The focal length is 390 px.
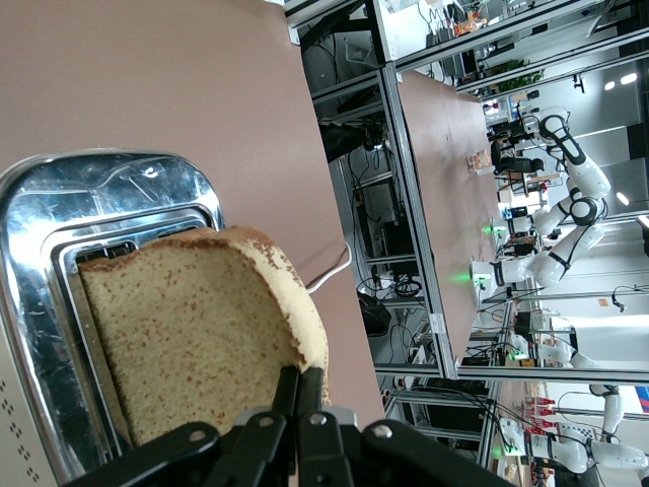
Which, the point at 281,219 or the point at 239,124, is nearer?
the point at 239,124

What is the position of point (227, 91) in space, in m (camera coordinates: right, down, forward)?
(-0.149, -0.230, 0.585)

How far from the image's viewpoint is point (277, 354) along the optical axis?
160mm

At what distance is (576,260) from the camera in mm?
1759

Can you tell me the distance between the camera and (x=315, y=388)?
0.140 metres

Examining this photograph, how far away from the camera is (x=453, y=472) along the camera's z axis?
0.092 metres

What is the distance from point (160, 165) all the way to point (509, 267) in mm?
1948

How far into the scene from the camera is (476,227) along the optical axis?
2.188 meters

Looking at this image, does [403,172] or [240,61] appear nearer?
[240,61]

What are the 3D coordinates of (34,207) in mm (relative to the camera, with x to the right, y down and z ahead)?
(-143, -18, 190)

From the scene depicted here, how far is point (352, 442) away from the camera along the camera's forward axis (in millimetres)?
112

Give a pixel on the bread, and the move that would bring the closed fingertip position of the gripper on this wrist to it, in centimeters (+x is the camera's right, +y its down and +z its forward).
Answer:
(193, 325), offset (-5.1, -2.3, 1.6)

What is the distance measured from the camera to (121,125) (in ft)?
1.411

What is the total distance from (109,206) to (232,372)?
0.123m

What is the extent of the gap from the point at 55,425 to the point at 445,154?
178.9cm

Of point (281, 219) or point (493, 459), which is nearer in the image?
point (281, 219)

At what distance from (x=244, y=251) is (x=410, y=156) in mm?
1282

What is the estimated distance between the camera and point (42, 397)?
0.608 ft
